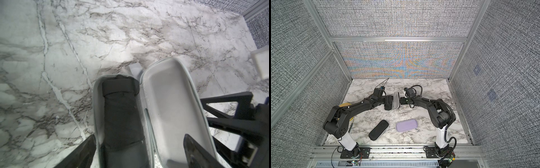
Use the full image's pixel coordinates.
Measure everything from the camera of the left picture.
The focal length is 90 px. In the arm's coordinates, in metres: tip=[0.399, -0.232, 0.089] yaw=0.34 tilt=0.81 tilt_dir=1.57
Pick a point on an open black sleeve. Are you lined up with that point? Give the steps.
Open black sleeve: at (96, 110)
Going straight down, the gripper lands at: (122, 128)
Offset right in the picture ≈ -0.046 m
Offset up in the picture ≈ 0.028 m
Picture right, in the arm's axes = (cos(yaw), sin(yaw)) = (cos(0.34), sin(0.34)) = (0.943, 0.333)
Picture up, in the arm's axes = (-sin(yaw), cos(yaw)) = (-0.333, 0.943)
Move = offset right * picture right + offset up * picture up = -0.046 * (0.943, 0.333) + 0.028 * (-0.333, 0.943) = (-0.053, 0.011) m
Target = tip + move = (0.399, -0.232) + (-0.053, 0.011) = (0.346, -0.221) m
Distance to move = sqrt((-0.053)^2 + 0.011^2) = 0.054 m
Lined up (within 0.02 m)? 0.054 >= 0.02, so no
